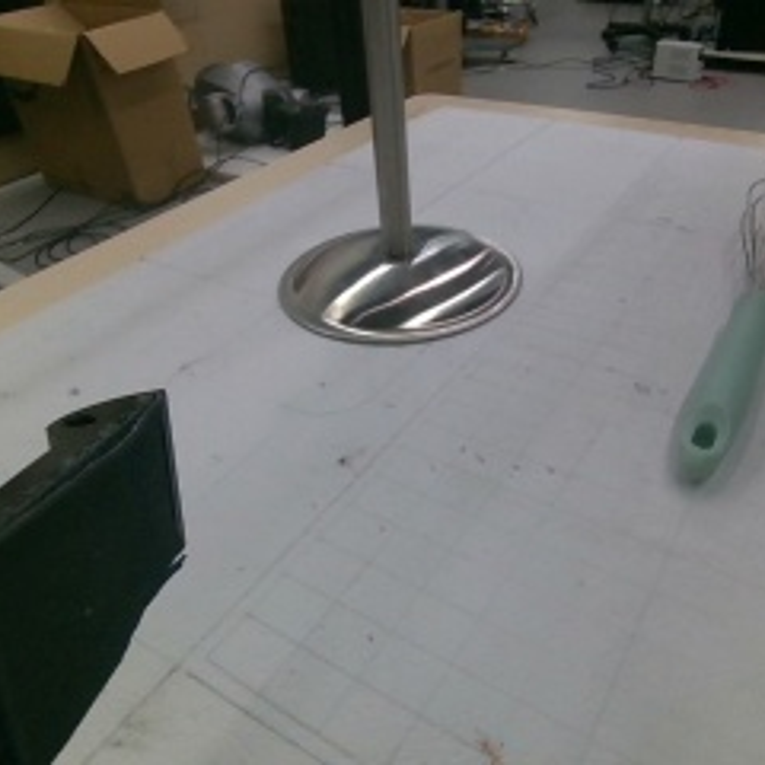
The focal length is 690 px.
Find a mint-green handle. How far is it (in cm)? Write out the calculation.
Position in the image: (709, 422)
Edges: (700, 374), (750, 396)
Span in pixels = sqrt((750 - 700)**2 + (396 - 374)**2) = 55 px
Physical span ~ 2.2 cm
Depth = focal length * physical span / span in pixels = 690 * 2.2 / 55 = 27.6 cm
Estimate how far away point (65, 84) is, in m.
1.991
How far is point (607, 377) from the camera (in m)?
0.344
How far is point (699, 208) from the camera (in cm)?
50.1
